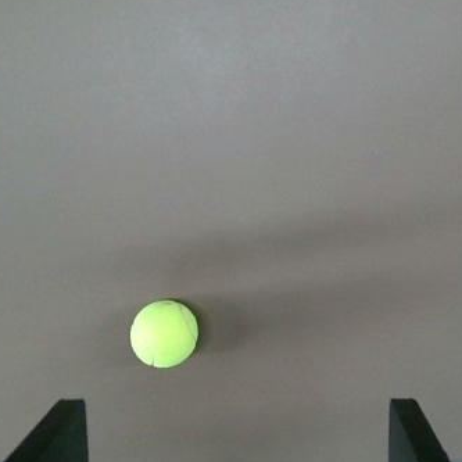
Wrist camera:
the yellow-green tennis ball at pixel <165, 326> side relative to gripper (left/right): left
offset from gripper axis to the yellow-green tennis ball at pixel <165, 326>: left by 9.5 cm / down by 8.4 cm
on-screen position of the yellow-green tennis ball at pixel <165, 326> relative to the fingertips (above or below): above
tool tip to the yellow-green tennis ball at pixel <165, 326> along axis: 35.2 cm
